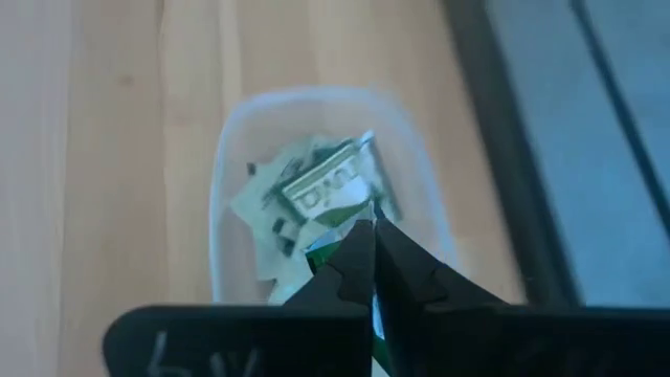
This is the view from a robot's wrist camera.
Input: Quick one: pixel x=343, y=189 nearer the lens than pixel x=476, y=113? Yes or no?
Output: Yes.
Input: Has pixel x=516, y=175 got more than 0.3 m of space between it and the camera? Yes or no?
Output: No.
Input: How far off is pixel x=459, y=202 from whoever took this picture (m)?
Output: 0.198 m.
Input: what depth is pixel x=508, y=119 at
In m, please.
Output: 0.199 m.
